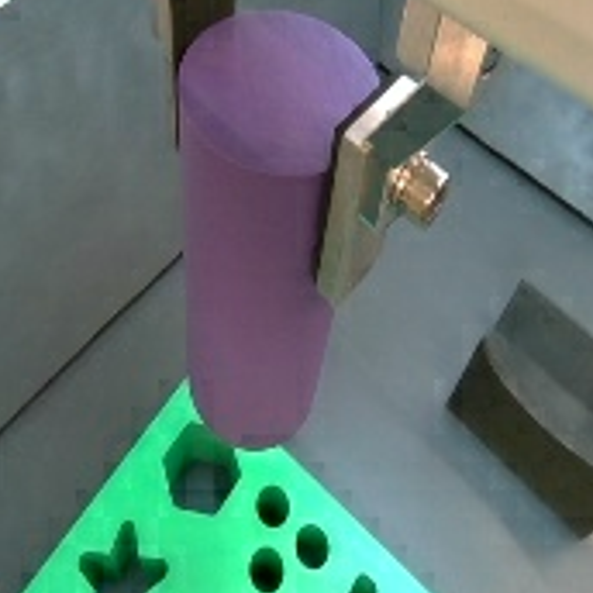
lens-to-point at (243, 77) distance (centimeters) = 12.6
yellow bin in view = no
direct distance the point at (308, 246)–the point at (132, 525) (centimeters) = 27.1
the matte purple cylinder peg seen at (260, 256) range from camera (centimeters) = 12.9
